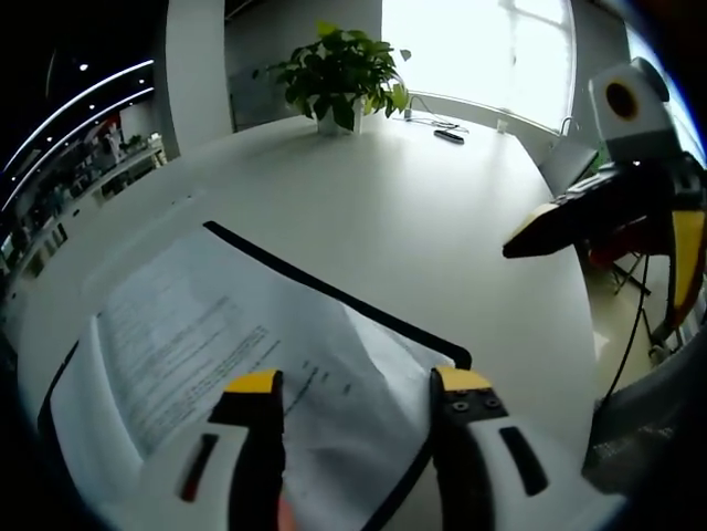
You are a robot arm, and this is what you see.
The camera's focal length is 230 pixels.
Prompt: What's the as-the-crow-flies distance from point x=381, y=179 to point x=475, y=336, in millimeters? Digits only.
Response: 267

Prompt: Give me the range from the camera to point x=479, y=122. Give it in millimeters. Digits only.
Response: 1533

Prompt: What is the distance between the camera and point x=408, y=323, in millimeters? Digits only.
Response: 155

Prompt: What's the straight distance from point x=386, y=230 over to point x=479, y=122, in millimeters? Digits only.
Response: 2058

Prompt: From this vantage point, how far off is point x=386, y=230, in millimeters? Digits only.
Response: 235

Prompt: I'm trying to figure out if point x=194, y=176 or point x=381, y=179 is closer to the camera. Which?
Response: point x=381, y=179

